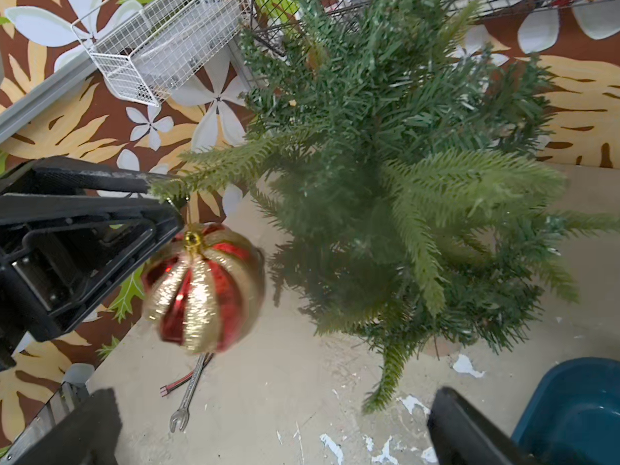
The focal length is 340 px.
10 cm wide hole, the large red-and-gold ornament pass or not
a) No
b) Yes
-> b
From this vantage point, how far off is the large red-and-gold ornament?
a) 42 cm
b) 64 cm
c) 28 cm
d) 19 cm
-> d
